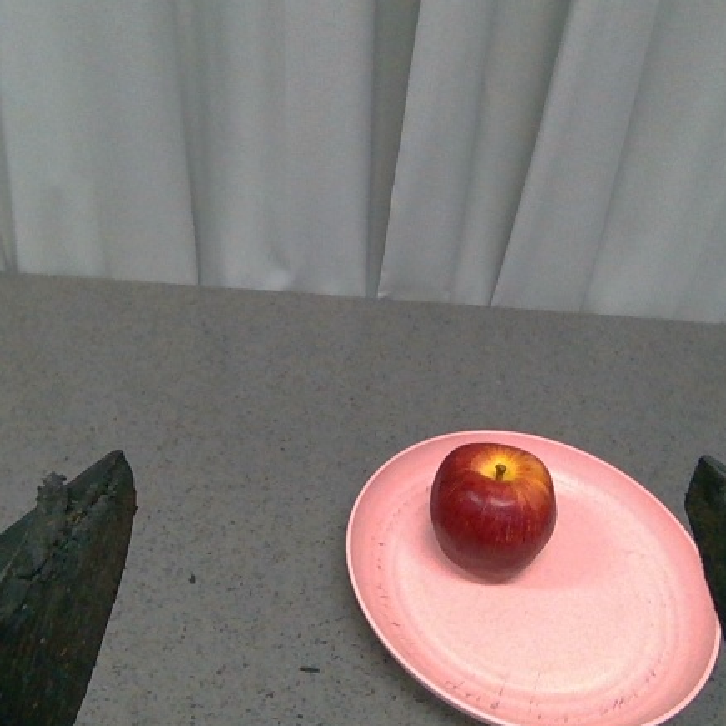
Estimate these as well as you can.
Would at least one of these be false in the camera view: 'the apple is left of the gripper', 'the gripper is right of the apple'?
yes
Relative to the gripper in the camera image, which side does the apple leave unoccupied, right or left?
left
